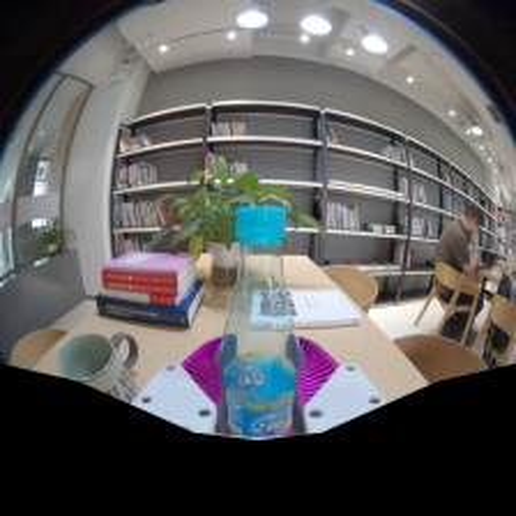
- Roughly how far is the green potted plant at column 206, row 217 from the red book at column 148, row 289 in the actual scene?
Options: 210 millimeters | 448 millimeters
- 210 millimeters
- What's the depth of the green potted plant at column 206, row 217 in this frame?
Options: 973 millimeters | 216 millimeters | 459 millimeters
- 459 millimeters
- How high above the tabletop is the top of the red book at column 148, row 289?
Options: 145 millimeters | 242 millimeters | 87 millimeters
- 87 millimeters
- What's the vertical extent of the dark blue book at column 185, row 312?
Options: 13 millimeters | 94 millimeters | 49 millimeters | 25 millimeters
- 49 millimeters
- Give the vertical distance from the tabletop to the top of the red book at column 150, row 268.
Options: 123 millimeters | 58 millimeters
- 123 millimeters
